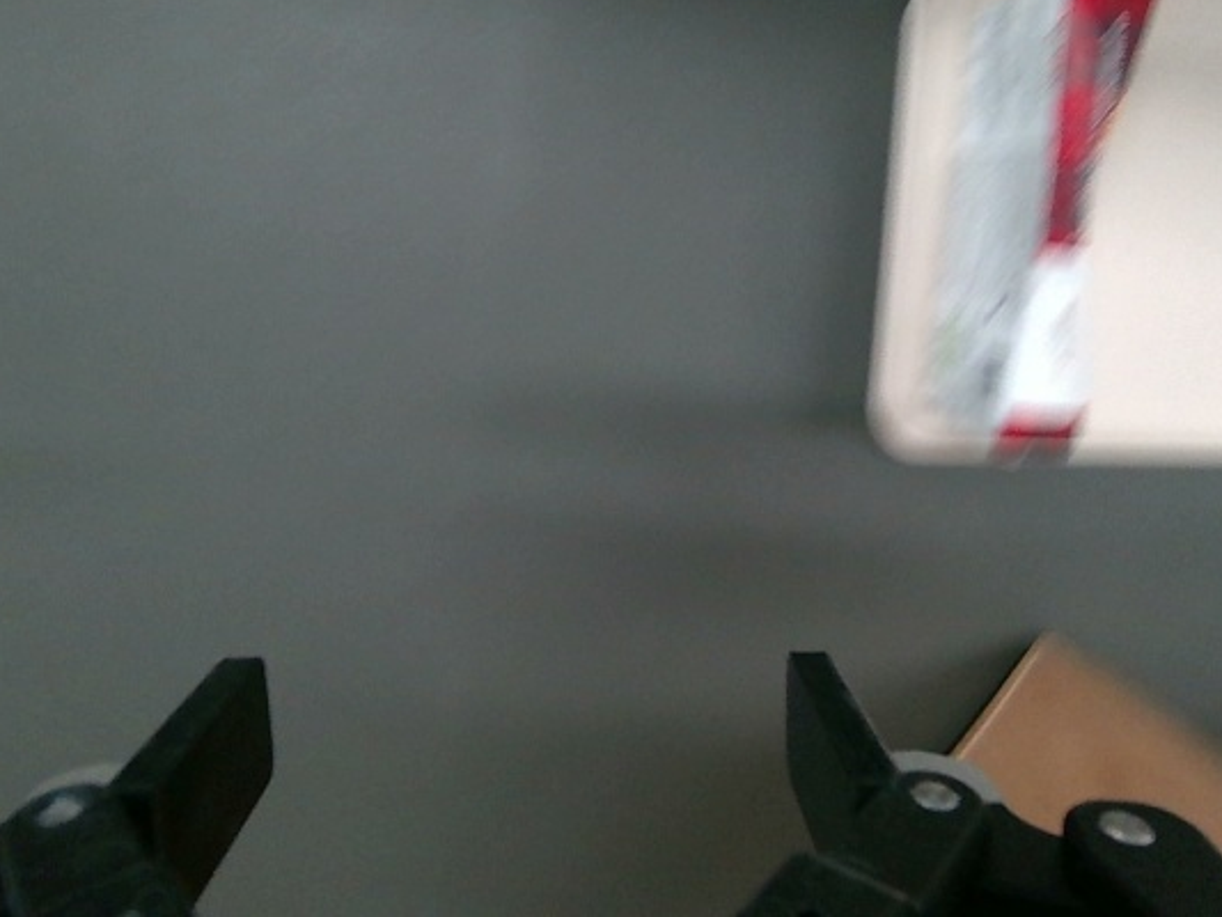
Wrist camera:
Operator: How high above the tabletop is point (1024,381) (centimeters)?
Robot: About 9.8 cm.
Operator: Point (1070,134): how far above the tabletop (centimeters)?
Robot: About 9.7 cm.
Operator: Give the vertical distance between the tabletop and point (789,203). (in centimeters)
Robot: About 0.0 cm.
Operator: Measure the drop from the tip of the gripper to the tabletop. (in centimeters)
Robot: About 33.2 cm.
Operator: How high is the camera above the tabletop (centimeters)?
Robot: About 48.2 cm.
